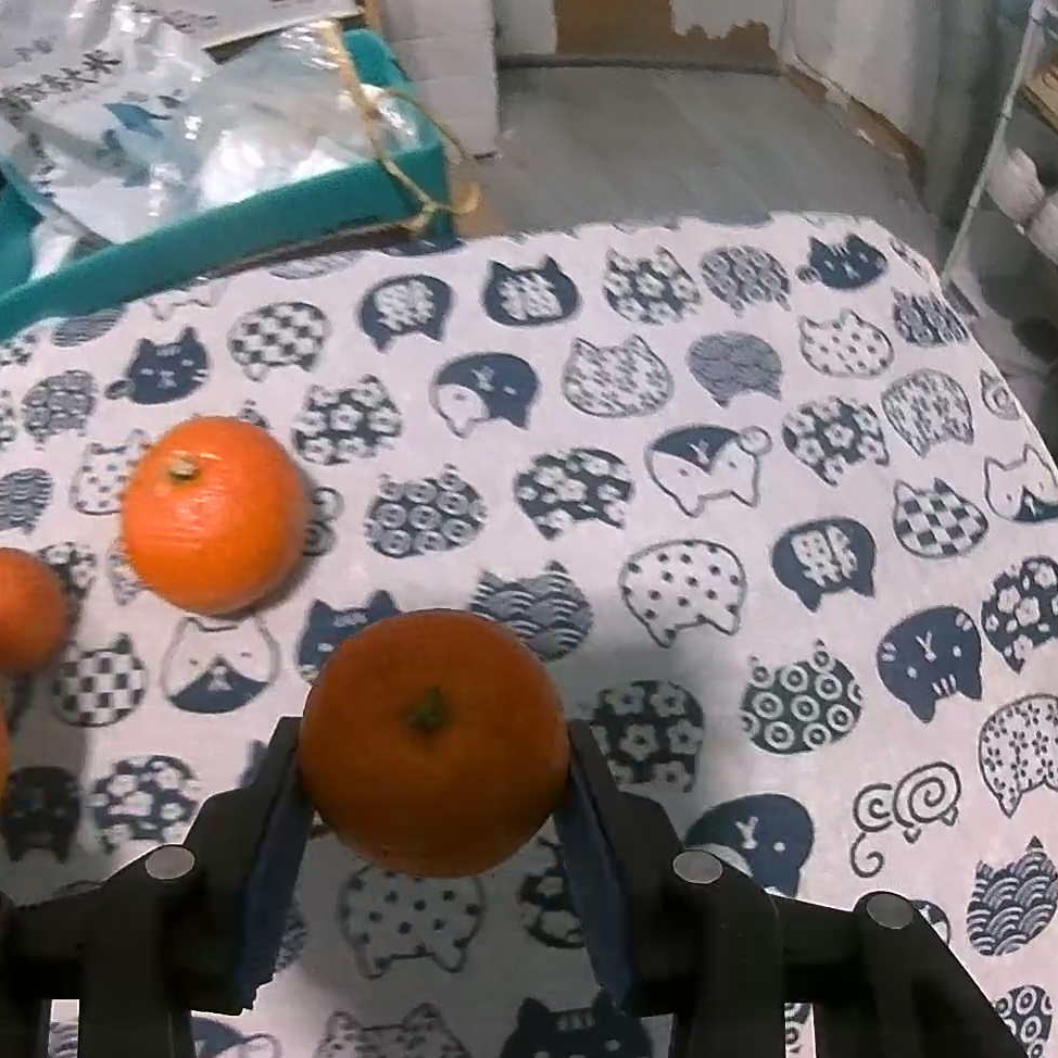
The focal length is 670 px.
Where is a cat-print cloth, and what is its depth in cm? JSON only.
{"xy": [740, 479], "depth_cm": 21.9}
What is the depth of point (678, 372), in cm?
24.0
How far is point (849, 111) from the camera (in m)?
1.01
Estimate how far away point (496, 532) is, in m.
0.23
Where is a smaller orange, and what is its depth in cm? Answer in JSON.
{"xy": [215, 504], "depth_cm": 18.7}
